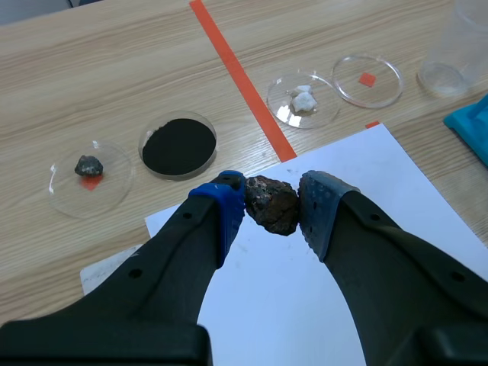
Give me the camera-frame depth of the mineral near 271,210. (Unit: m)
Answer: ~0.142 m.
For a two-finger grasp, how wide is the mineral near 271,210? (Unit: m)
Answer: ~0.025 m.
